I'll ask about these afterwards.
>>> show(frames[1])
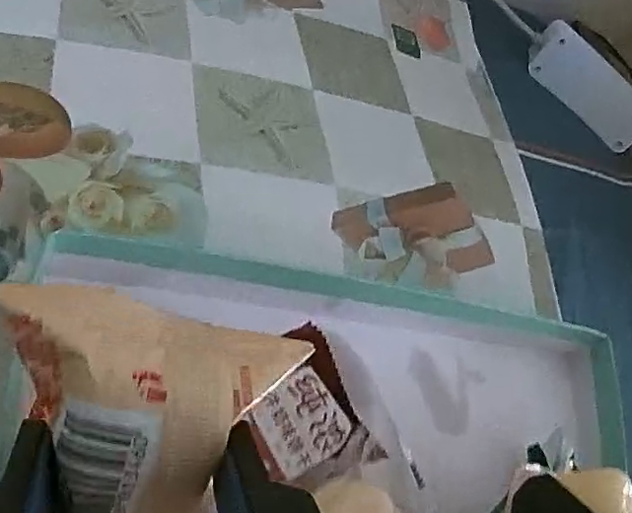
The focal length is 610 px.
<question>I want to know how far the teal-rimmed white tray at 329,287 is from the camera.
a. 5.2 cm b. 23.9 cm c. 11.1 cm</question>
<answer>b</answer>
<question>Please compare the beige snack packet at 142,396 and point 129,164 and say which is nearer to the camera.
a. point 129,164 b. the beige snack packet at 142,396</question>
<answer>b</answer>
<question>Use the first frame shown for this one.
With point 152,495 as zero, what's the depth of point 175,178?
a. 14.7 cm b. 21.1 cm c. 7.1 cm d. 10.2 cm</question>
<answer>a</answer>
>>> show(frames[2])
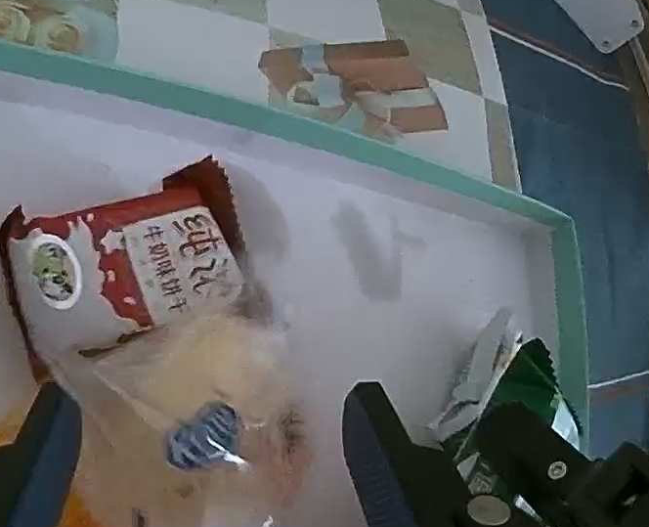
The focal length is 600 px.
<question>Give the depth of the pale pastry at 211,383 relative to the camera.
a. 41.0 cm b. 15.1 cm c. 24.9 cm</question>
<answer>b</answer>
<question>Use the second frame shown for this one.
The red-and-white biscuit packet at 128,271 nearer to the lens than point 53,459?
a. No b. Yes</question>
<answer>a</answer>
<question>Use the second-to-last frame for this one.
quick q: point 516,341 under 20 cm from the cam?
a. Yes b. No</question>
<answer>b</answer>
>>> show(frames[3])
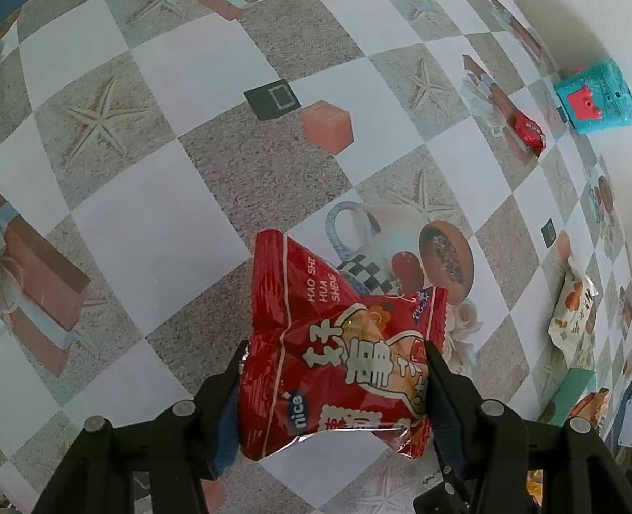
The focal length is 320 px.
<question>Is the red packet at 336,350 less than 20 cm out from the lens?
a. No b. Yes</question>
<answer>b</answer>
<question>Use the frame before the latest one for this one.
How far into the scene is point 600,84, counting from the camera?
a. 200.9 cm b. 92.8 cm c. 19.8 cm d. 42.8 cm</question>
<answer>d</answer>
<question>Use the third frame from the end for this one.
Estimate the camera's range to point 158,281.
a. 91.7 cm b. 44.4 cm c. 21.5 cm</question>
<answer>c</answer>
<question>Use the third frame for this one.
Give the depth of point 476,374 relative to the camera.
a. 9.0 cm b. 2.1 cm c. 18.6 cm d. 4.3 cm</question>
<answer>c</answer>
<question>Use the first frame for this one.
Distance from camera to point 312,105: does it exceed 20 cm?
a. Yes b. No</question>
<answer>a</answer>
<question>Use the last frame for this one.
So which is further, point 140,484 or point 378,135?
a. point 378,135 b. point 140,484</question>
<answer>a</answer>
